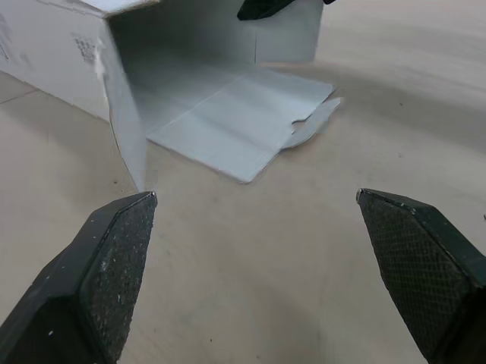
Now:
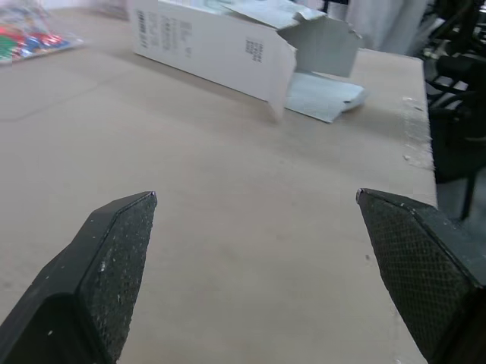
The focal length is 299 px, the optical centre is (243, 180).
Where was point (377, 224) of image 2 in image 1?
on the gripper
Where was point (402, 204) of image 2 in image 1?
on the gripper
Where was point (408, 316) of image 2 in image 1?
on the gripper
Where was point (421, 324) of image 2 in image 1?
on the gripper
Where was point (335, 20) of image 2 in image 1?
out of view
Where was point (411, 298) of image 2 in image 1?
on the gripper
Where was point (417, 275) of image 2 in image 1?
on the gripper
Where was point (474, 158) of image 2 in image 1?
out of view
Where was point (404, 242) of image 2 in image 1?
on the gripper
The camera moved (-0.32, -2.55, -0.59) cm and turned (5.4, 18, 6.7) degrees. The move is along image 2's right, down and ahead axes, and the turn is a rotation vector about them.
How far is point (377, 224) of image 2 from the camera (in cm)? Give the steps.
In image 1: it moves with the camera, so can't triangulate
Depth by eye ≈ 9.0 cm
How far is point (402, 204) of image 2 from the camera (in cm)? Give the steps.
In image 1: it moves with the camera, so can't triangulate
Depth by eye ≈ 7.8 cm
